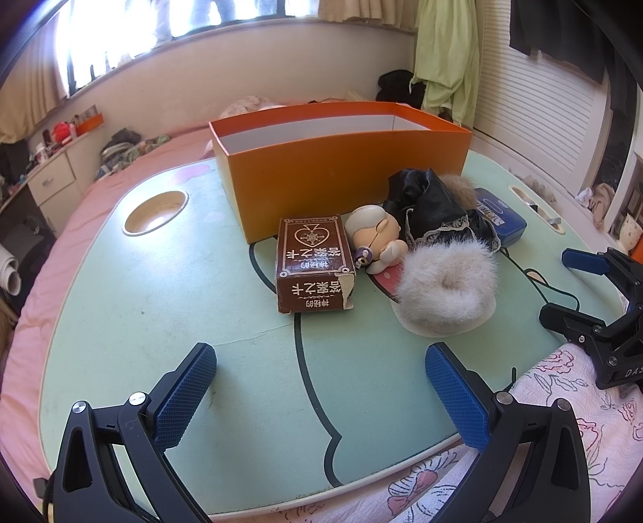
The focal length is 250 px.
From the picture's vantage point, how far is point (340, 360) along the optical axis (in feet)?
0.375

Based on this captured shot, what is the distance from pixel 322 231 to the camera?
14.5 centimetres

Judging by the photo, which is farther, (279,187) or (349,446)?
(279,187)

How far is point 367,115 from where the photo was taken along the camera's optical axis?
0.257 meters

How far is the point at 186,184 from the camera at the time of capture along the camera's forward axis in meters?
0.242

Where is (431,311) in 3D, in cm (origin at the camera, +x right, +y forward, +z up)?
(5.2, 10.8, -1.8)

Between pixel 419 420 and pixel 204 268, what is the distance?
15.5cm

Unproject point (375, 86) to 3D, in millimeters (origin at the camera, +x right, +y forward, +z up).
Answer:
(309, 1090, 1062)

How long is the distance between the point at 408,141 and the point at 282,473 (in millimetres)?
217

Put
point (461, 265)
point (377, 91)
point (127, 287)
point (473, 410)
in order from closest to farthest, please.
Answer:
point (473, 410), point (461, 265), point (127, 287), point (377, 91)

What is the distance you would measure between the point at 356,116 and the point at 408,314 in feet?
0.803

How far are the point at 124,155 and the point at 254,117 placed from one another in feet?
4.001

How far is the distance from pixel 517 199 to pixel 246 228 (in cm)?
32.3

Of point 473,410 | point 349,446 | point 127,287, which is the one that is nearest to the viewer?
point 473,410

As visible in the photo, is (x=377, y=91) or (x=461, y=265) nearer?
(x=461, y=265)

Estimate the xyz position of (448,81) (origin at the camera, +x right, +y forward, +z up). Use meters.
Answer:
(0.511, 0.668, 0.764)

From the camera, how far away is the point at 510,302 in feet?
0.438

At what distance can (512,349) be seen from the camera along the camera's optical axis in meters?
0.111

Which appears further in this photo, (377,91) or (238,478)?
(377,91)

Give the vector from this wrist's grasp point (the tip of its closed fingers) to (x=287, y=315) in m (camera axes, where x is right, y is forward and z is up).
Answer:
(-0.018, 0.001, 0.012)

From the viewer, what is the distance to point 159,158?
83.0 centimetres

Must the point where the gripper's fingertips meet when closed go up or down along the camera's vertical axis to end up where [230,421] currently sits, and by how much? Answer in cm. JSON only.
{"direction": "down", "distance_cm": 3.1}

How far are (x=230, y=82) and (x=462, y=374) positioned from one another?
1.410m

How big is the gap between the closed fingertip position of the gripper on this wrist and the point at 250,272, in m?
0.060

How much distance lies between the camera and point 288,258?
130mm

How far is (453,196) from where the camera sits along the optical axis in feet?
0.479

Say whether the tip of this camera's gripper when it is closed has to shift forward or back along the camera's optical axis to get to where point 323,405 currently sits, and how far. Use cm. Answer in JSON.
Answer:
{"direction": "back", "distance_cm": 3.1}
